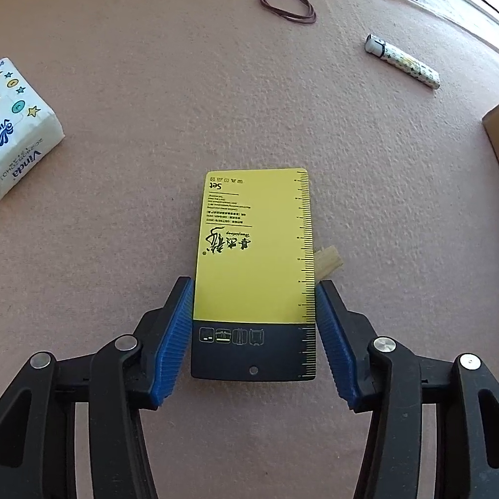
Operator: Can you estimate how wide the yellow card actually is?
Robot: The yellow card: about 49 mm.
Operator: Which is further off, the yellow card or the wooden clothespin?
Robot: The wooden clothespin is deeper.
